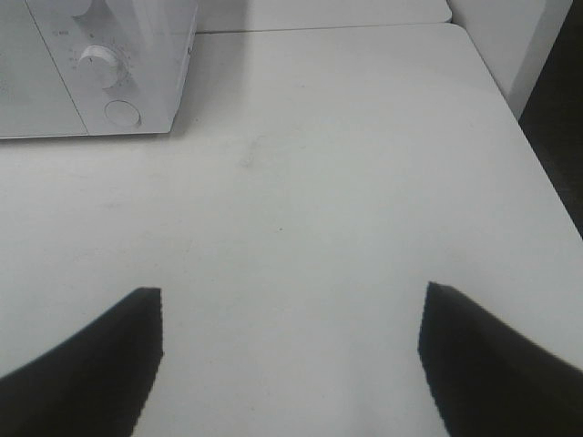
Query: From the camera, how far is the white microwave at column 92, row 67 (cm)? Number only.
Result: 43.4
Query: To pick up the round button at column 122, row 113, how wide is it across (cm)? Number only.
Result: 3.6
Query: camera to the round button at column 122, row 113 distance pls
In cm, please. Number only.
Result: 49.6
